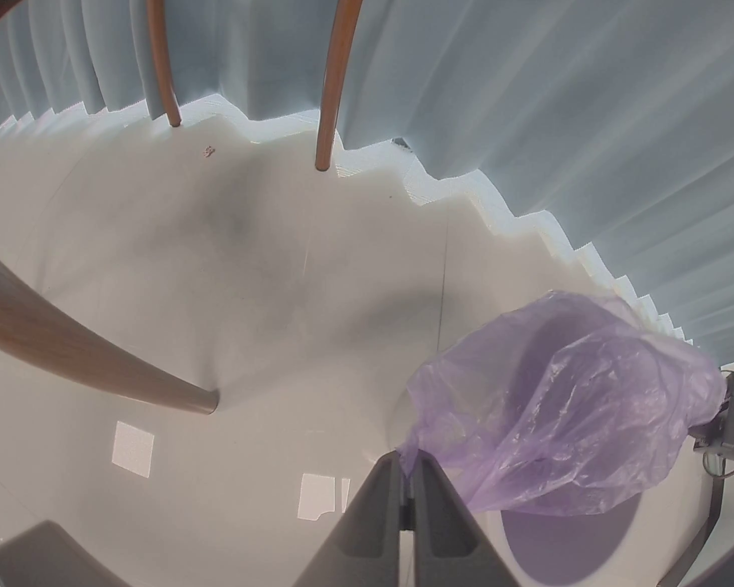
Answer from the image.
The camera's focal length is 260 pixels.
### From the camera's point of view, which is nearer: the spot at pixel column 202, row 360 or the spot at pixel column 542, row 162?
spot at pixel column 202, row 360

### What's the camera depth reading for the spot at pixel column 288, row 101? Report lengths in cm.
44.4

### Looking at this photo, is the spot at pixel column 226, row 191 or the spot at pixel column 173, row 275 farther from where the picture was taken?
spot at pixel column 226, row 191

### Of the spot at pixel column 246, row 480 and the spot at pixel column 449, row 156, which sits deeper in the scene?
spot at pixel column 449, row 156

### what is distance between the spot at pixel column 288, row 101 and the spot at pixel column 173, row 275
Report lengths in cm.
37.7

